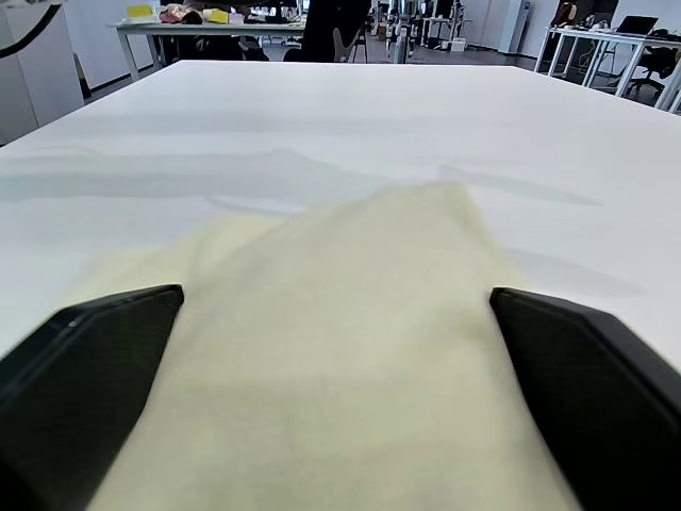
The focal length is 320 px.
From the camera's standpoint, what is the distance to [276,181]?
20.0cm

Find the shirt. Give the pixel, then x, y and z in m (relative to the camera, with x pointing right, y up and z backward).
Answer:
(330, 363), at (-0.002, -0.023, -0.082)

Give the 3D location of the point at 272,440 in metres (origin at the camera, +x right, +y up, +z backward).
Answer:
(-0.015, -0.037, -0.072)

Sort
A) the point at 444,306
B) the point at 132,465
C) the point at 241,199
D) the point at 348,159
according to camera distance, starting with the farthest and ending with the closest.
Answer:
the point at 348,159 > the point at 241,199 > the point at 444,306 > the point at 132,465

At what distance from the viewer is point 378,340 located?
0.288 feet

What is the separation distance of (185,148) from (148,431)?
0.23m

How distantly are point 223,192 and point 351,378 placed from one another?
14.7 centimetres

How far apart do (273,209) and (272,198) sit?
16mm

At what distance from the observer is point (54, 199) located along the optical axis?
0.18m

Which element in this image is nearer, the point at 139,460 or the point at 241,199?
the point at 139,460

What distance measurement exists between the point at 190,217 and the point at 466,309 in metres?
0.13

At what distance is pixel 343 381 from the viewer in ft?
0.26

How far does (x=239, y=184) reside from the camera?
7.69 inches

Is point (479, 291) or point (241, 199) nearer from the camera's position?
point (479, 291)

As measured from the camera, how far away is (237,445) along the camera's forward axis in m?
0.07

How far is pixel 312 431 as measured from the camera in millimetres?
72

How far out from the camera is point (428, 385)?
3.22 inches

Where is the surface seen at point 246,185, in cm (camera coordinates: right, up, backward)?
(-5.6, 5.3, -19.4)
